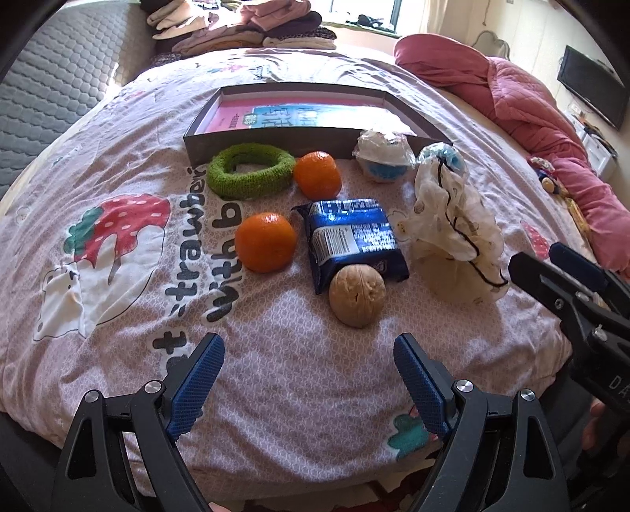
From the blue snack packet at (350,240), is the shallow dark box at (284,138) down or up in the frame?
up
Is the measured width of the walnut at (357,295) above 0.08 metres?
No
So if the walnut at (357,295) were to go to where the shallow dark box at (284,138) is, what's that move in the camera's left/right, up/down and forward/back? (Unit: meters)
0.050 to the left / 0.138 up / 0.080 forward
